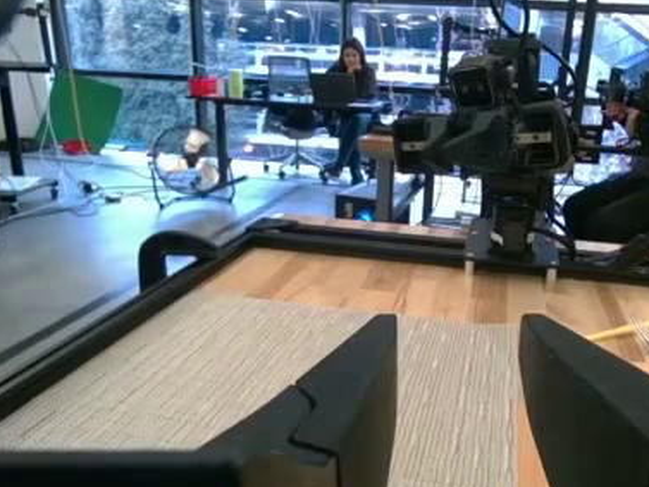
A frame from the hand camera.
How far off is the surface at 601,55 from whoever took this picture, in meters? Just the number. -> 3.761
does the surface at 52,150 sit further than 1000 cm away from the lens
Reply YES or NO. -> NO
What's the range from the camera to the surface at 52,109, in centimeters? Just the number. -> 490.4
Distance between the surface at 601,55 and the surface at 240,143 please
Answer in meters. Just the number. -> 2.859
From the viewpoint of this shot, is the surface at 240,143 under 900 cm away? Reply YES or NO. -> YES
